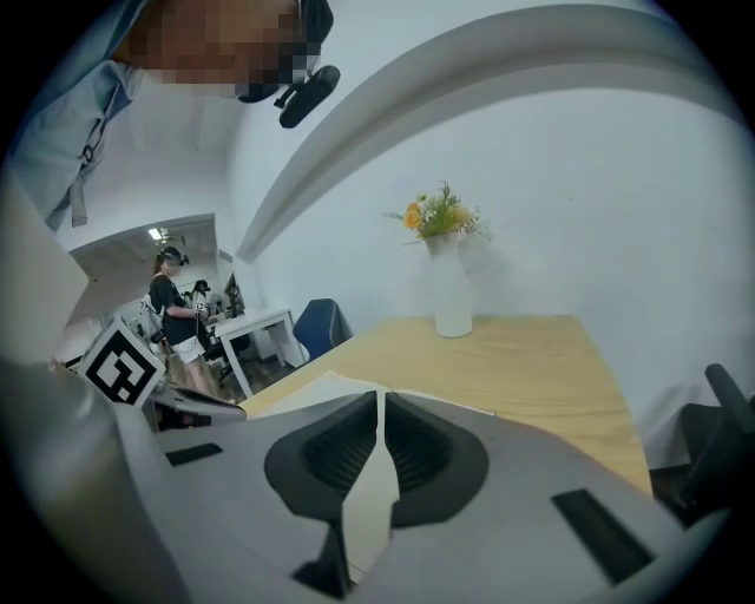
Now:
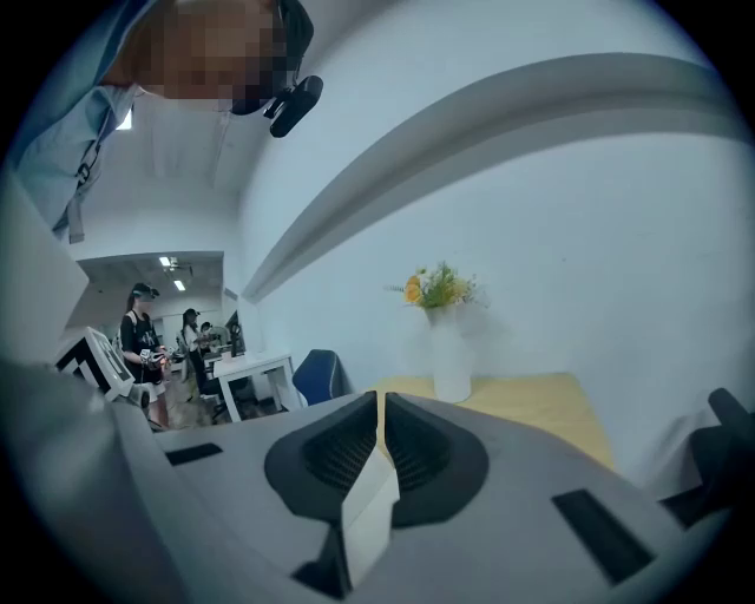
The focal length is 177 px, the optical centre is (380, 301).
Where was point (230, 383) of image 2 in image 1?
[233, 342]
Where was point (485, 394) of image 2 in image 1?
[487, 333]
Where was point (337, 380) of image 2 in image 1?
[337, 326]
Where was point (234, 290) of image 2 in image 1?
[228, 252]
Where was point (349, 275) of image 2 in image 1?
[345, 217]
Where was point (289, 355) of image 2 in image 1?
[289, 309]
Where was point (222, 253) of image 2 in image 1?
[213, 215]
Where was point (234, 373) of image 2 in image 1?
[235, 330]
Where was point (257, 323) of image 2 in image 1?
[255, 282]
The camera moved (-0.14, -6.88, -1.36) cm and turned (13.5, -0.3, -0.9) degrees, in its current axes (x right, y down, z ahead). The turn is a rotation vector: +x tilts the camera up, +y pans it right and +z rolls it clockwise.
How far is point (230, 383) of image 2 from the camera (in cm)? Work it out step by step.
Match in image 1: (233, 342)
Lens distortion: too large to triangulate
Estimated depth ≈ 171.9 cm
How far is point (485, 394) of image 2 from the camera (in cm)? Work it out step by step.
Match in image 1: (487, 333)
Lens distortion: too large to triangulate
Estimated depth ≈ 37.7 cm
